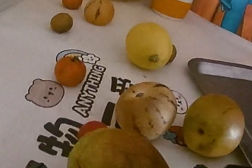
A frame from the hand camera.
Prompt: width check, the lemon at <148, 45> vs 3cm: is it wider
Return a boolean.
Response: true

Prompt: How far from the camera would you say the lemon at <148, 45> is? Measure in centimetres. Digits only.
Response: 27.3

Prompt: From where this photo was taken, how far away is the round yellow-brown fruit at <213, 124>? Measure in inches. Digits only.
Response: 7.6

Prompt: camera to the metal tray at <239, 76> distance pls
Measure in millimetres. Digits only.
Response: 368

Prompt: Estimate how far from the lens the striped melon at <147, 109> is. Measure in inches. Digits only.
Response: 7.3

